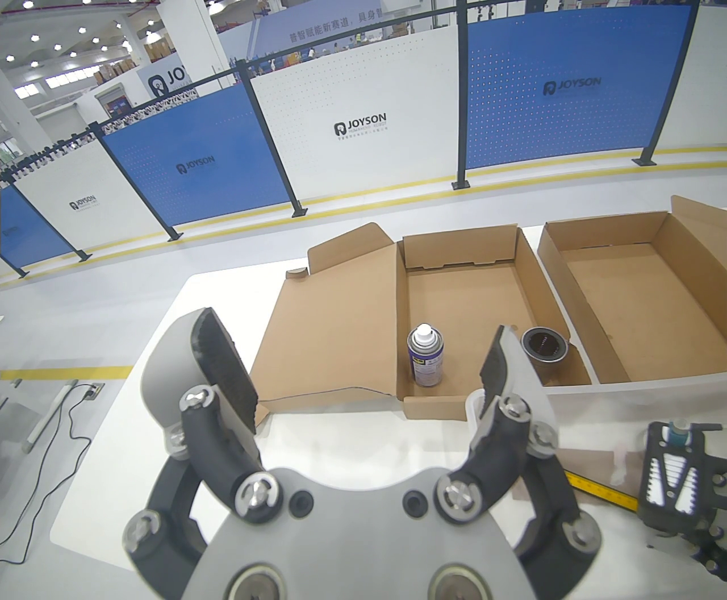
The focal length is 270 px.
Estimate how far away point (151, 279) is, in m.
2.294
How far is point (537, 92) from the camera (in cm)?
176.9
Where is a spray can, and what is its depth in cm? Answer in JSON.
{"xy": [425, 342], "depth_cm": 32.2}
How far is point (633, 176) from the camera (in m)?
1.855
